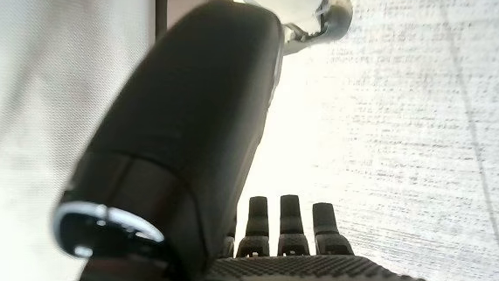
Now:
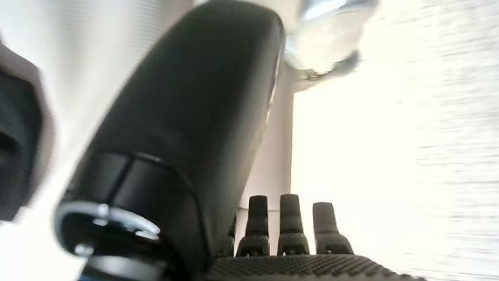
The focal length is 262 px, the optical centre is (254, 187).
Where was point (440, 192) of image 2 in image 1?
[370, 150]
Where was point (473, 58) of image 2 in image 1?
[413, 19]
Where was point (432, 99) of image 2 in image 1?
[372, 58]
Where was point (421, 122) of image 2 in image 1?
[361, 81]
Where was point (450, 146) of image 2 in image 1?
[383, 107]
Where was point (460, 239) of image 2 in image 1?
[382, 196]
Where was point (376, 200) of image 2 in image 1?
[315, 154]
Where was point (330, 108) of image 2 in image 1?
[283, 59]
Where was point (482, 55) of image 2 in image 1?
[422, 17]
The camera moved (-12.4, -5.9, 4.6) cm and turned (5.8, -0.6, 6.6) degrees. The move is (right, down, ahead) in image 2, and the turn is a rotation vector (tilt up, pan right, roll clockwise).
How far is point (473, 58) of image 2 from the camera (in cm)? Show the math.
In image 1: (413, 19)
Lens distortion: small
With the camera's turn undone = (413, 19) rotated by (-5.8, 0.6, -6.6) degrees = (389, 37)
Disparity in x = 389 − 473 = -84 px
Pixels from centre = 389 − 254 = 135 px
Depth = (focal length × move right − pixels from centre × move ahead) ÷ disparity = (262 × (-12.4) − 135 × 4.6) ÷ (-84) = (-3248.8 − 621) ÷ (-84) = -3869.8 ÷ (-84) = 46.1 cm
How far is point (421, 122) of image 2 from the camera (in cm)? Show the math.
In image 1: (361, 81)
Lens distortion: small
With the camera's turn undone = (361, 81) rotated by (-5.8, 0.6, -6.6) degrees = (349, 99)
Disparity in x = 349 − 421 = -72 px
Pixels from centre = 349 − 254 = 95 px
Depth = (focal length × move right − pixels from centre × move ahead) ÷ disparity = (262 × (-12.4) − 95 × 4.6) ÷ (-72) = (-3248.8 − 437) ÷ (-72) = -3685.8 ÷ (-72) = 51.2 cm
